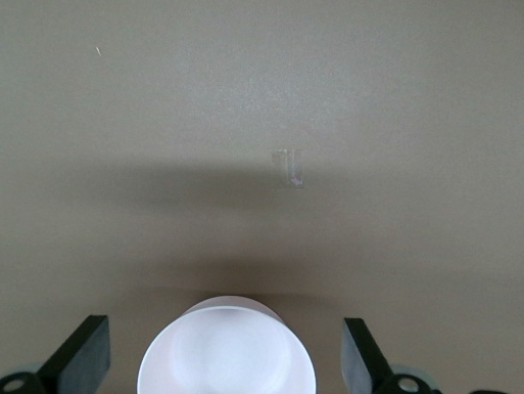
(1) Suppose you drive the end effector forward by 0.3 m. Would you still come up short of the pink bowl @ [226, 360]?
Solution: No.
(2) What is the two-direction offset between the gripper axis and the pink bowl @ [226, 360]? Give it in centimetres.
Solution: 1.0 left; 9.4 down
